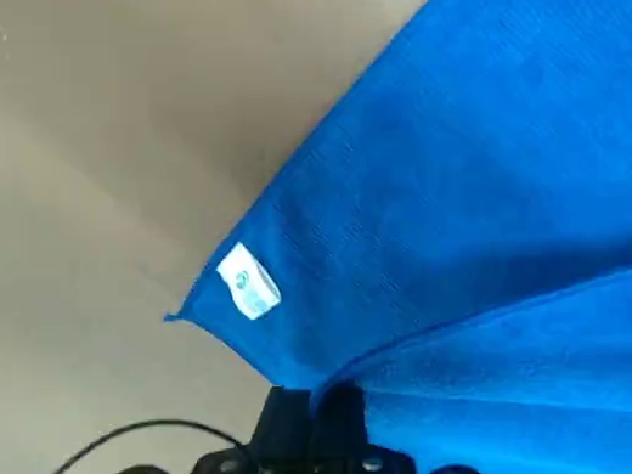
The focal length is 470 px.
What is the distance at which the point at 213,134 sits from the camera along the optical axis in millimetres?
218

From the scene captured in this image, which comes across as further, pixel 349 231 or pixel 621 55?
pixel 349 231

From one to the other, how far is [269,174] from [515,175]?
10.8cm

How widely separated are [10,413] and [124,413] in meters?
0.090

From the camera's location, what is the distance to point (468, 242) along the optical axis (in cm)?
20.6

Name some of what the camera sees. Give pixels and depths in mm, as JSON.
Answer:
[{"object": "small white tag", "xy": [249, 281], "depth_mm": 240}]

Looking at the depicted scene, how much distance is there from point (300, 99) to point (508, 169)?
0.301ft

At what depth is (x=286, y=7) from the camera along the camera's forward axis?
19.1 cm

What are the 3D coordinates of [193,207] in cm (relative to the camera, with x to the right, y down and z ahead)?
(-5.9, -1.4, 23.4)

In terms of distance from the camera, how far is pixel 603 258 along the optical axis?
0.638 ft

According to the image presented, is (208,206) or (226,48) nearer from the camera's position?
(226,48)

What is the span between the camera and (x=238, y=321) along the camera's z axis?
9.87 inches

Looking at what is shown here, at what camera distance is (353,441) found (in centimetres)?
11.4

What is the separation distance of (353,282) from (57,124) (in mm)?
160

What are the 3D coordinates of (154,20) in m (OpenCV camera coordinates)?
(-0.067, -0.090, 0.205)

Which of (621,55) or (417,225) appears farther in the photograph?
(417,225)

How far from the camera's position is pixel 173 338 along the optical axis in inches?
10.60

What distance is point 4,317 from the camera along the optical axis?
0.292 m
